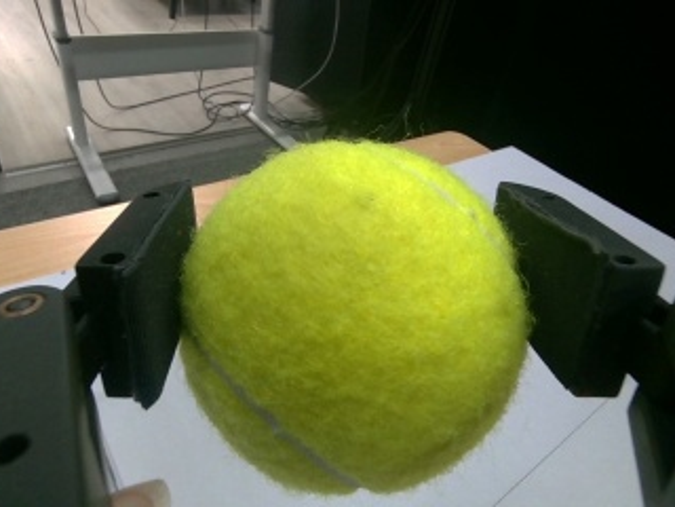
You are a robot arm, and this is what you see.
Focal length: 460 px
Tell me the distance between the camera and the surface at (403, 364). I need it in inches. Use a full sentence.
By my estimate, the surface at (403, 364) is 3.0 in from the camera.
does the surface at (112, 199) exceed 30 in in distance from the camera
yes
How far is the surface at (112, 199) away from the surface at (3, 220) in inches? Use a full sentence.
From the surface at (112, 199) to the surface at (3, 220) it is 12.7 in.
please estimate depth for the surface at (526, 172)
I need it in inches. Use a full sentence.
By my estimate, the surface at (526, 172) is 24.5 in from the camera.
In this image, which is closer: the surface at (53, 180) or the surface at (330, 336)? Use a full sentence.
Of the two, the surface at (53, 180) and the surface at (330, 336), the one nearest the camera is the surface at (330, 336).
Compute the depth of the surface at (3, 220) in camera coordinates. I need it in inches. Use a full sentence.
The depth at the surface at (3, 220) is 53.2 in.
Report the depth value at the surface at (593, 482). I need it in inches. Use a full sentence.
From the viewpoint of this photo, the surface at (593, 482) is 11.5 in away.
